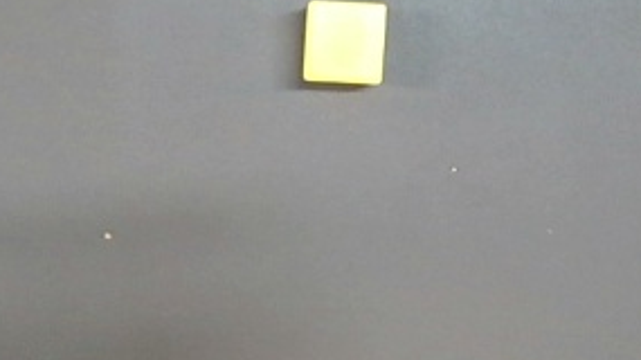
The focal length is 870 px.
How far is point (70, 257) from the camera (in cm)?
61.2
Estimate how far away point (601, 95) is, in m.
0.587
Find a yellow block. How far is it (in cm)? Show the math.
Position in the image: (345, 50)
Endpoints: (342, 81), (347, 0)
Size in pixels = sqrt((347 - 342)^2 + (81 - 0)^2) = 81 px
Physical size ≈ 5.0 cm
Distance = focal length * physical size / size in pixels = 870 * 5.0 / 81 = 53.7 cm
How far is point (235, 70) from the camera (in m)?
0.587
